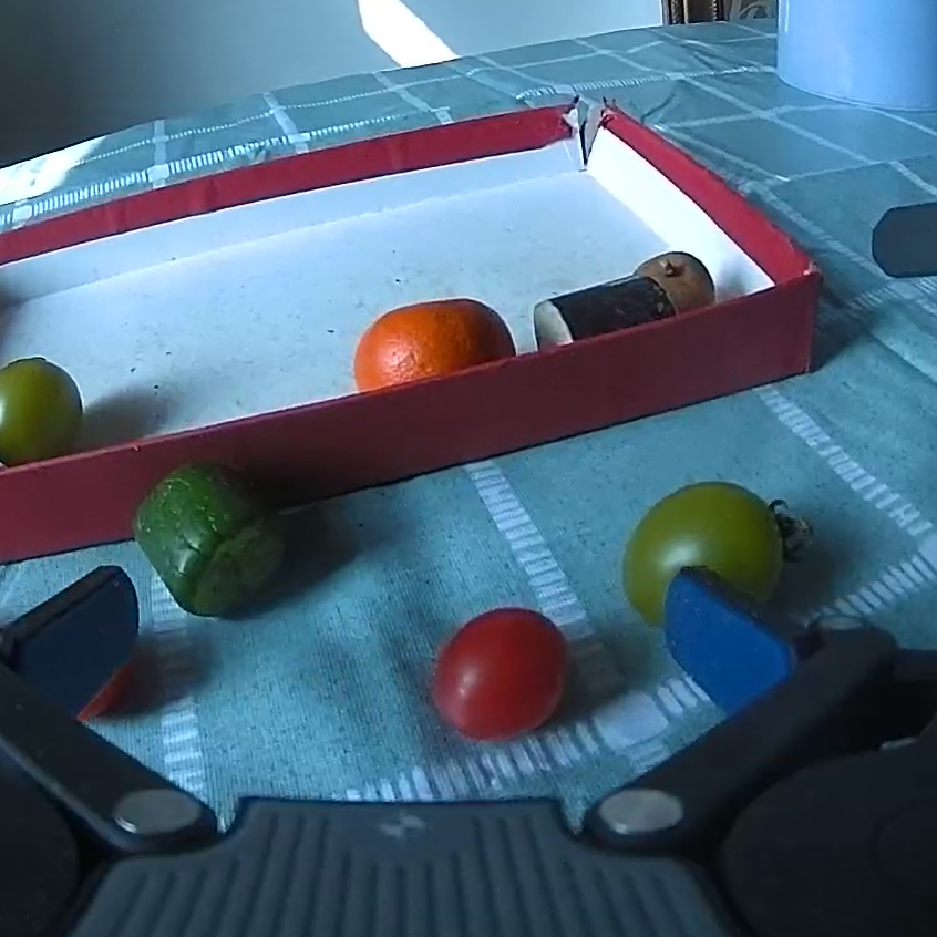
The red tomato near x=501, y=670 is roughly 2.4 centimeters across.
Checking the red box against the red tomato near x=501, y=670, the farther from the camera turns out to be the red box.
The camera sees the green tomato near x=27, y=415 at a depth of 22.8 centimeters.
